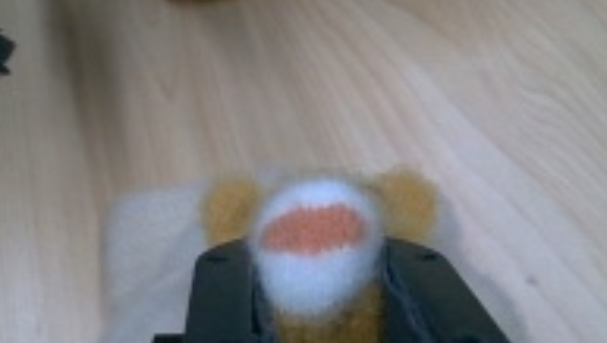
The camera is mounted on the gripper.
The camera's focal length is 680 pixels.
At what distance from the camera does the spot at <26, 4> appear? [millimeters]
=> 344 mm
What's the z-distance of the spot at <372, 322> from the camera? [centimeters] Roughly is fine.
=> 10 cm
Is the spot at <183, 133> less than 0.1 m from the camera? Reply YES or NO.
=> NO
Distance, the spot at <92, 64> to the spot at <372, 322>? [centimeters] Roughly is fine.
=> 26 cm
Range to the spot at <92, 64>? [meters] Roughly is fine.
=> 0.32 m
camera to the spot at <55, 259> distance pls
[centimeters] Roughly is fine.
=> 26 cm
